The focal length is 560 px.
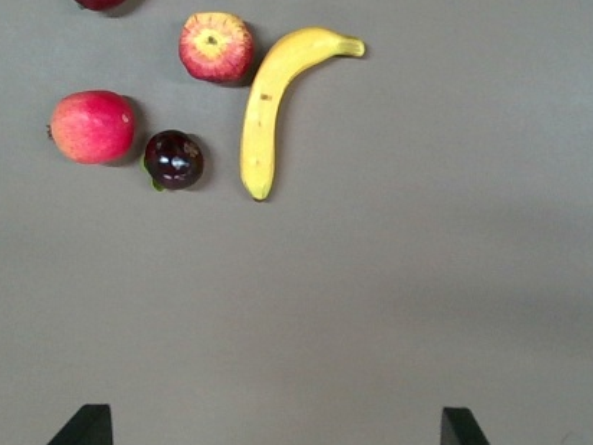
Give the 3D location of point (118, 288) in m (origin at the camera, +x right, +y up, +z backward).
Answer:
(-0.200, -0.075, -0.635)

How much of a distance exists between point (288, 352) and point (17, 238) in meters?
0.33

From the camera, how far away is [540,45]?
1.829 ft

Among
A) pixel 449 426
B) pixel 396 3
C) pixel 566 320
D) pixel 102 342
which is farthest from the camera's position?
pixel 102 342

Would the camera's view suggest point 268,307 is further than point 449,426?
Yes

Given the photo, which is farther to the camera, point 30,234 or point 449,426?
point 30,234

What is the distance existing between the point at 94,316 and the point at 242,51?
34.3 cm

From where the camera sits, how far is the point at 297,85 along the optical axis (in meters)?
0.58

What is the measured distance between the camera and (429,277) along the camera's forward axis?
1.983 ft

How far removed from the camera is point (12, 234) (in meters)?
0.63

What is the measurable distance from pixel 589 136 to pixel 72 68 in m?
0.55

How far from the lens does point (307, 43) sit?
0.55 m

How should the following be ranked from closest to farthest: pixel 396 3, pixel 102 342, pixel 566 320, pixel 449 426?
1. pixel 449 426
2. pixel 396 3
3. pixel 566 320
4. pixel 102 342

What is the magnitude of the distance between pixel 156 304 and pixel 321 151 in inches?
9.96

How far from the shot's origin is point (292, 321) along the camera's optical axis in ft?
2.05

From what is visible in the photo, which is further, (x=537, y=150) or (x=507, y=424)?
(x=507, y=424)

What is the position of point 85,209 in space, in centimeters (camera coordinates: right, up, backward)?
(-23.3, 1.4, -62.3)

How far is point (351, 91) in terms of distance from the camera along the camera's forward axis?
58.0 cm

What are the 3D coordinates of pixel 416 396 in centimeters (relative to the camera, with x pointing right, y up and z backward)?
(13.7, -19.8, -62.7)

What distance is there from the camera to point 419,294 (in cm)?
60.8

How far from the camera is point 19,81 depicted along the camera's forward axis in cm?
60.5

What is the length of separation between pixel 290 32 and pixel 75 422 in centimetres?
50.3

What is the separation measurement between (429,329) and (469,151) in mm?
198
